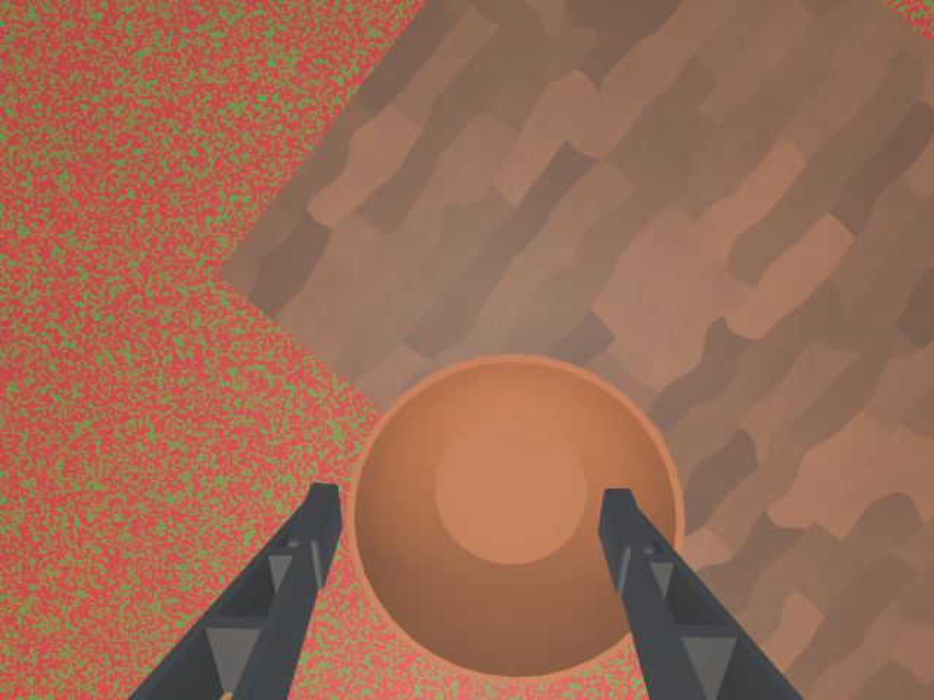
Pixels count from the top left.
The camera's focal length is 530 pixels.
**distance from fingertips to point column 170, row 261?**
about 18.0 cm

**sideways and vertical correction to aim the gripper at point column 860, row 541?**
17.0 cm right, then 5.7 cm down

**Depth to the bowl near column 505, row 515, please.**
about 23.5 cm

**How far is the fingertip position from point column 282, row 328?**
about 12.7 cm

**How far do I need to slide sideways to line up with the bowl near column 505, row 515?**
1.5 cm right

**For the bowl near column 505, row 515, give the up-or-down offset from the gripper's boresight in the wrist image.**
5.0 cm down

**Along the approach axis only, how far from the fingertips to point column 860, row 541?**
about 4.4 cm

